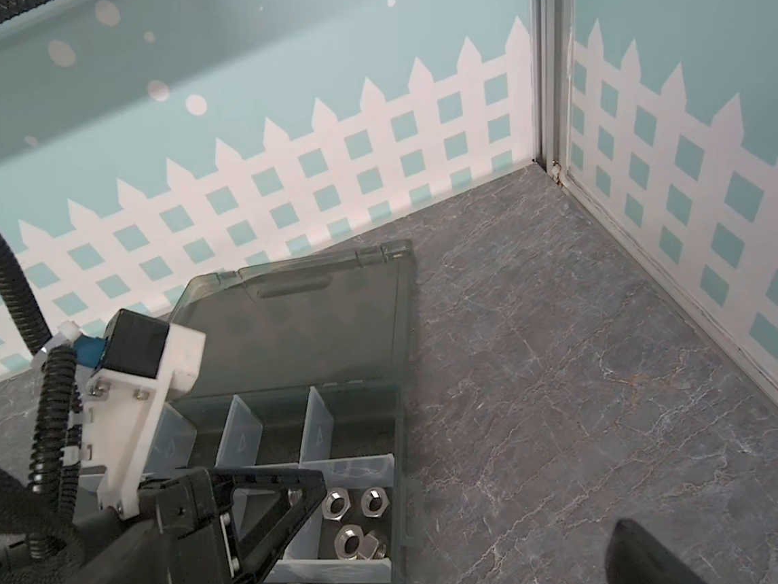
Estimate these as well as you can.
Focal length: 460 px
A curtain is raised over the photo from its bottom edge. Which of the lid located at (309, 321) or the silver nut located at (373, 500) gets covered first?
The silver nut.

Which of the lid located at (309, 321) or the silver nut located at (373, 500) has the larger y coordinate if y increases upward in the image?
The lid.

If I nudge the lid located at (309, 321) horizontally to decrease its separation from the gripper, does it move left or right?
Right.

